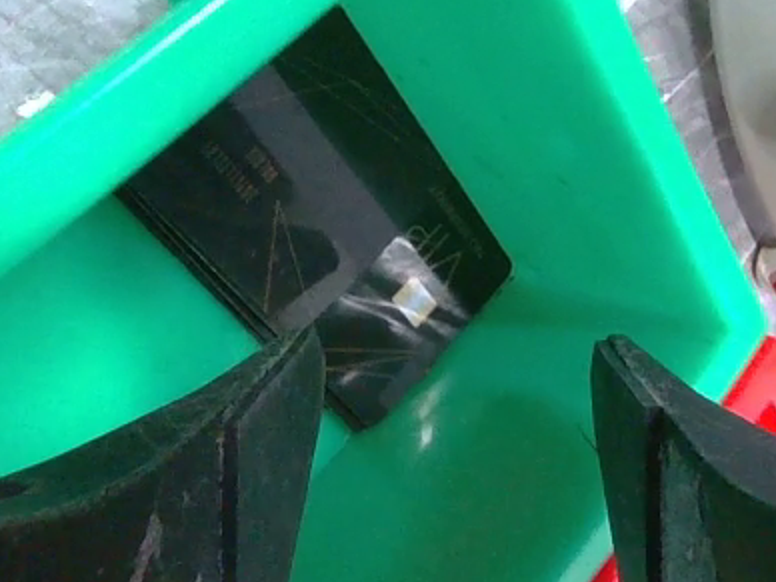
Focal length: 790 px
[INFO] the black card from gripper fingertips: 5.4 centimeters
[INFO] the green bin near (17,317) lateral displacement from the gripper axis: left: 8.8 centimeters
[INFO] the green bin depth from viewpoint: 15.2 centimeters
